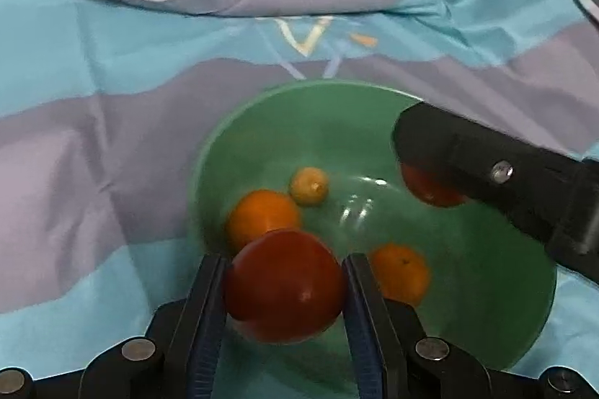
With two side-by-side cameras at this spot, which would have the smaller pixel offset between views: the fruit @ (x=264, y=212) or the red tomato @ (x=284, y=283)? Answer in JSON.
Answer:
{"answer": "the fruit"}
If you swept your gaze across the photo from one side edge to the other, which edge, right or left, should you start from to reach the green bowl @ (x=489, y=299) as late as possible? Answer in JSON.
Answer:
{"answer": "left"}
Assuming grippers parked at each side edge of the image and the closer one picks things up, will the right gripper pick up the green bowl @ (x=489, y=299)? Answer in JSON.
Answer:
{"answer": "yes"}
